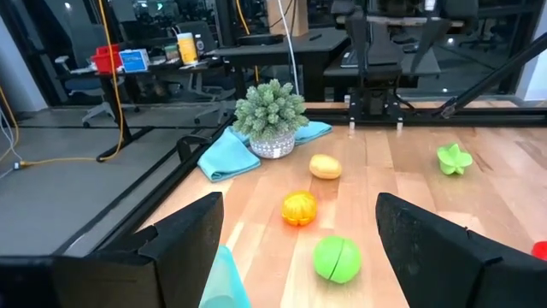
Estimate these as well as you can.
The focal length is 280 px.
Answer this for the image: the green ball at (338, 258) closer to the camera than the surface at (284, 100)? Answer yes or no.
Yes.
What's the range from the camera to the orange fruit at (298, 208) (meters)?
I'd estimate 0.377 m.
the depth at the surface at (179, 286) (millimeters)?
It's 70 mm away.
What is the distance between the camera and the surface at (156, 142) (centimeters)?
Close to 279.3 cm.
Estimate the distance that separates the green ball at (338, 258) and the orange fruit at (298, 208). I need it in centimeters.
I'd say 10.2 cm.
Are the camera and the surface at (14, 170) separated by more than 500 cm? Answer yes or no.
No.
